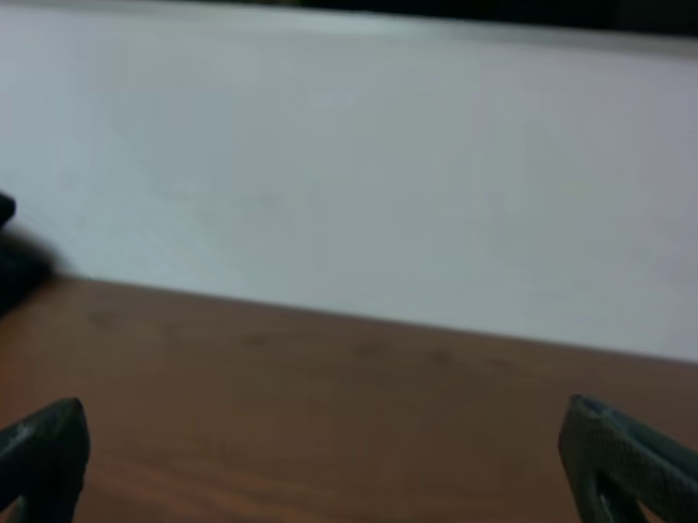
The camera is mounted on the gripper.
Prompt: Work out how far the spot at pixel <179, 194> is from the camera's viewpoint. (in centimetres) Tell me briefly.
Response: About 61.4 centimeters.

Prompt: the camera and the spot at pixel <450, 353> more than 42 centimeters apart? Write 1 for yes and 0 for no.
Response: 1

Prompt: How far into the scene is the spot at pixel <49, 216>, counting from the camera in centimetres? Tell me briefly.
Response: Maybe 64.1 centimeters.

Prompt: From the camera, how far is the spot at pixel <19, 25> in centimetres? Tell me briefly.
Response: The depth is 56.2 centimeters.

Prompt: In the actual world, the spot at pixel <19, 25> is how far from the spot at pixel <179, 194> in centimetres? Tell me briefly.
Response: I get 27.9 centimeters.

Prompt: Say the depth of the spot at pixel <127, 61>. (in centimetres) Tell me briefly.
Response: The depth is 56.5 centimeters.

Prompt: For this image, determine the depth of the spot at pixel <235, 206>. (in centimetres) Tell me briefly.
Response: Around 61.3 centimeters.

